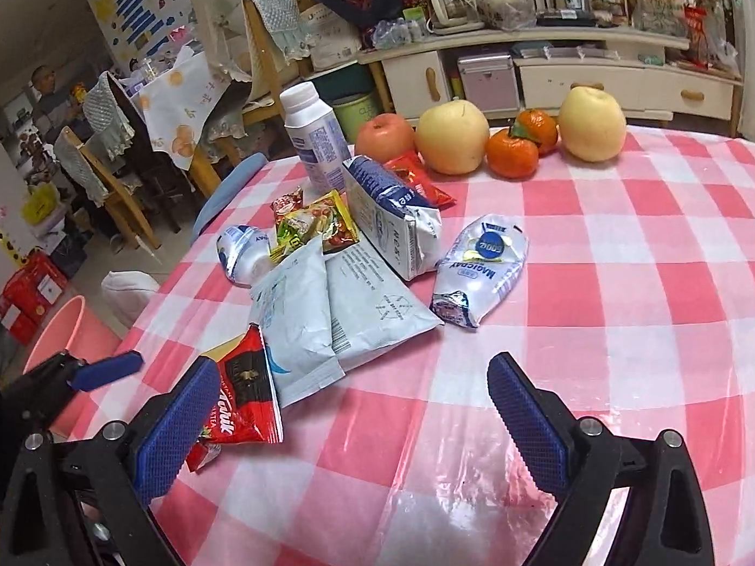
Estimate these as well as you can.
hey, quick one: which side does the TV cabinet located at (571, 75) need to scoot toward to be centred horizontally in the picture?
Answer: left
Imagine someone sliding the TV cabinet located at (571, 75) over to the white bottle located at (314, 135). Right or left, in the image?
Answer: left
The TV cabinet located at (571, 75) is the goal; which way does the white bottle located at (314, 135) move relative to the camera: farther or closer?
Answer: farther
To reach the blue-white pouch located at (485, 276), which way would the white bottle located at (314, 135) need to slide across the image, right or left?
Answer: right
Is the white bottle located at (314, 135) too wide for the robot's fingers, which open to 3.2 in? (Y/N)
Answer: N
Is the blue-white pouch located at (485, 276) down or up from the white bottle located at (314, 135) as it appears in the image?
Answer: down
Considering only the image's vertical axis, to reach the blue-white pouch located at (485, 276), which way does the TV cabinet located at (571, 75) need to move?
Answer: down
